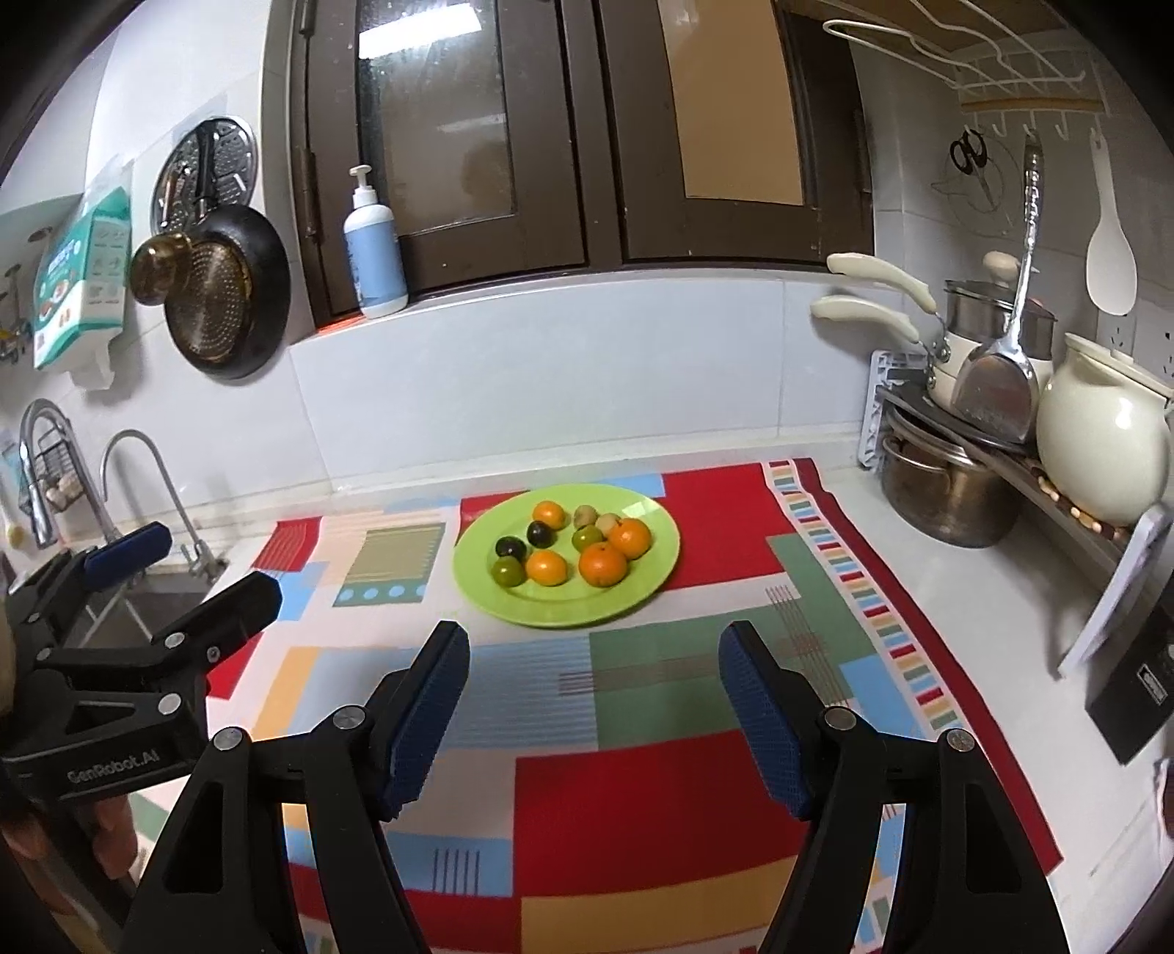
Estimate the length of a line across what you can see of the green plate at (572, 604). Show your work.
Real size ≈ 21.7 cm
Edge pixels: (453, 556), (677, 556)
Size in the image = 677 - 453 = 224 px
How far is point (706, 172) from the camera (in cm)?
42.9
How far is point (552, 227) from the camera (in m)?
0.454
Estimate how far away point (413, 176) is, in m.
0.414
